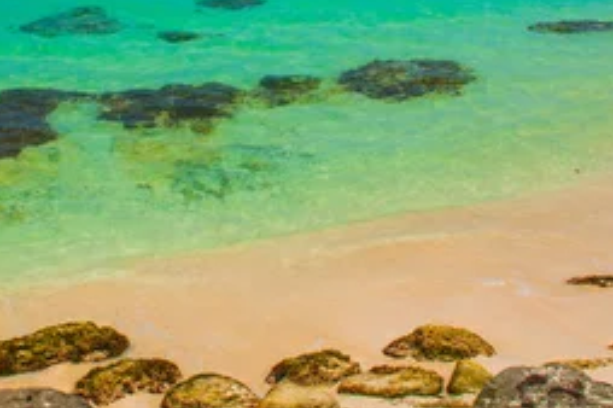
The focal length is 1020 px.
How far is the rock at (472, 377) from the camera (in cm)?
785.0
